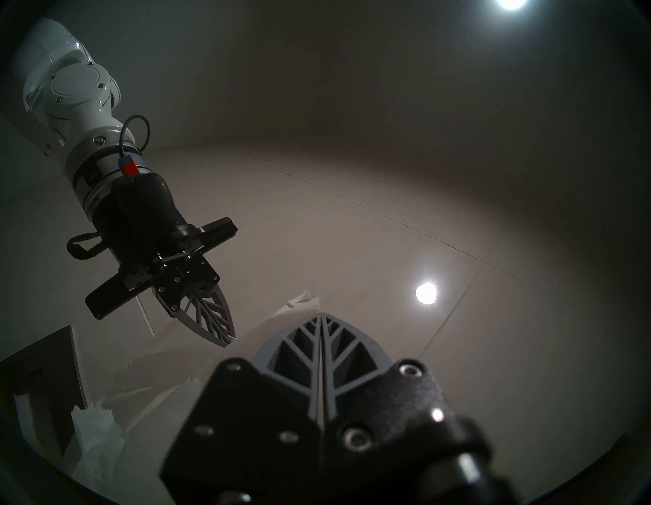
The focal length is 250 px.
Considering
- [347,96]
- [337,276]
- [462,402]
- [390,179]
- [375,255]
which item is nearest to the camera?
[462,402]

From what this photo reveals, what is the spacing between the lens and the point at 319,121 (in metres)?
1.620

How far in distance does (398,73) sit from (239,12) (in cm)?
87.9

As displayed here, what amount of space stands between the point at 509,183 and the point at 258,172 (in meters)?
1.132

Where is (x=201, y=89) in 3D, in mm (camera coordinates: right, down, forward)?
(-609, -814, 1136)

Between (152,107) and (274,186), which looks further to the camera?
(152,107)

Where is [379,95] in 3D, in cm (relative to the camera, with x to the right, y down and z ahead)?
(32.0, -85.7, 129.0)

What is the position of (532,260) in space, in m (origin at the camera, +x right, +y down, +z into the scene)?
(0.534, 0.024, 0.556)

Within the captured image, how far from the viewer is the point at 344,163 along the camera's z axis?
3.542 feet

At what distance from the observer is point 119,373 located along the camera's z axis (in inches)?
10.93

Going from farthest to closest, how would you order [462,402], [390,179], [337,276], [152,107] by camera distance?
[152,107]
[390,179]
[337,276]
[462,402]

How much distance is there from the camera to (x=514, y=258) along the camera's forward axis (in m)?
0.554

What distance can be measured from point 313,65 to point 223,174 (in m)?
1.062

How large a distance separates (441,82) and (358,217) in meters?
0.949

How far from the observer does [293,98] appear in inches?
56.99

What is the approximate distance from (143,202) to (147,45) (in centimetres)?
131.3

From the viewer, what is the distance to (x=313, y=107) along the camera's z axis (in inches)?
61.31

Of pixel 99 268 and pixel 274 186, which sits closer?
pixel 99 268

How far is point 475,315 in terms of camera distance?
0.403 m

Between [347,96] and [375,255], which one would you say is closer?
[375,255]

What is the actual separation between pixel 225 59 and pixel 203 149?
48.6cm

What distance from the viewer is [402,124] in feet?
4.183

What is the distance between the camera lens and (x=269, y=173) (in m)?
0.921
